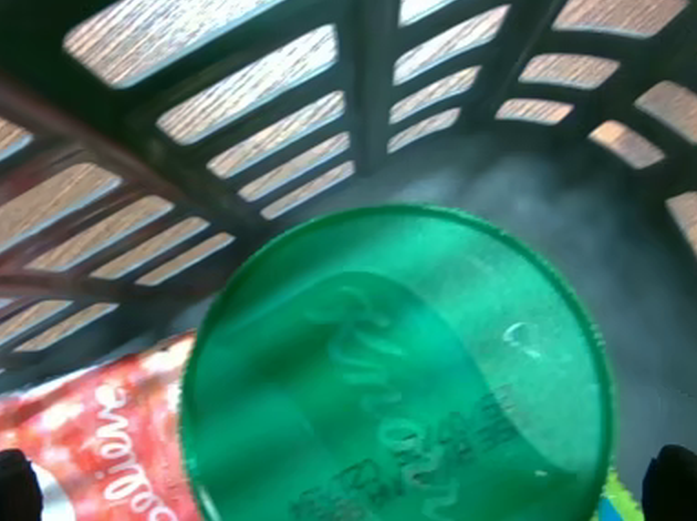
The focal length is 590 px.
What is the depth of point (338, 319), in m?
0.09
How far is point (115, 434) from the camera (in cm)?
14.4
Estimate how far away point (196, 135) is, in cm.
8.5
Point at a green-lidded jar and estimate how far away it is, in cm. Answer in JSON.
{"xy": [398, 392], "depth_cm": 8.7}
